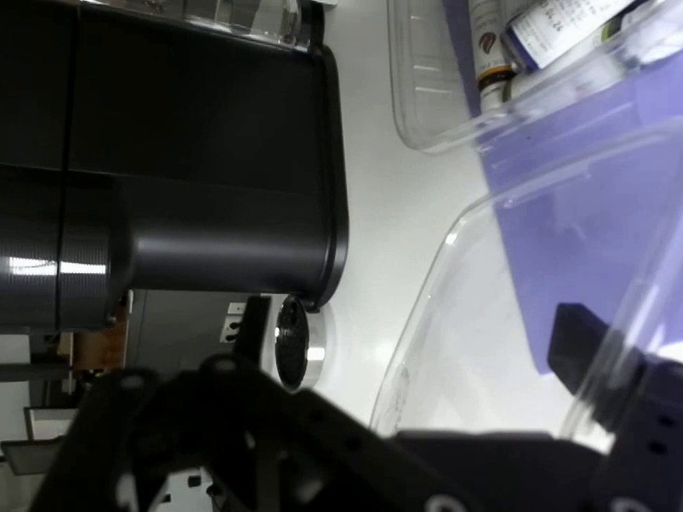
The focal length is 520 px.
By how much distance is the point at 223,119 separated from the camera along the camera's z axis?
0.472 meters

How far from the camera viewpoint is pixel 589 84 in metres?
0.233

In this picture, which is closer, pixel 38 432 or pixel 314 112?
pixel 314 112

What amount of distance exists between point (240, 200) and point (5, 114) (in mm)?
189

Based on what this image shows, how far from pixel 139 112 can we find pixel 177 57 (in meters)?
0.076

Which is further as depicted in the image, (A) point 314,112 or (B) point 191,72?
(A) point 314,112

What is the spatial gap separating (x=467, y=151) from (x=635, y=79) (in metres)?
0.114

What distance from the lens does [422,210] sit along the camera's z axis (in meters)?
0.371

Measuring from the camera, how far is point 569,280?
258mm

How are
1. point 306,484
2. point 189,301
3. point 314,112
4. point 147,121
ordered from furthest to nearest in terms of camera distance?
1. point 189,301
2. point 314,112
3. point 147,121
4. point 306,484

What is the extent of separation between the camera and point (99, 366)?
10.215ft

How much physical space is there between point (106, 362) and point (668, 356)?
336.2 centimetres

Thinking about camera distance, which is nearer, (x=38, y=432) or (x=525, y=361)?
(x=525, y=361)

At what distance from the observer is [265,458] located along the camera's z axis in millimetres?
95

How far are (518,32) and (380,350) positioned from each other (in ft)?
0.848

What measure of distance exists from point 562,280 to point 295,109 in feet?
1.086

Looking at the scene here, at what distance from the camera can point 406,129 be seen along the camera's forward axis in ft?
0.916

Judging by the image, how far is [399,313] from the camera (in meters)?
0.395

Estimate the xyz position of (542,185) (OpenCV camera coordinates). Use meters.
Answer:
(0.103, -0.036, 0.274)

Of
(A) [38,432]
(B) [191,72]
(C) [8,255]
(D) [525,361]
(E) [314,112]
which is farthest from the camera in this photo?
(A) [38,432]

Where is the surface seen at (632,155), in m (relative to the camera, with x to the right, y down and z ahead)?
(0.125, -0.043, 0.232)

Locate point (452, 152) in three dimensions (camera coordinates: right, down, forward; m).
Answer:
(0.072, -0.068, 0.345)

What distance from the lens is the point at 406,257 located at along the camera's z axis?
38.8 cm
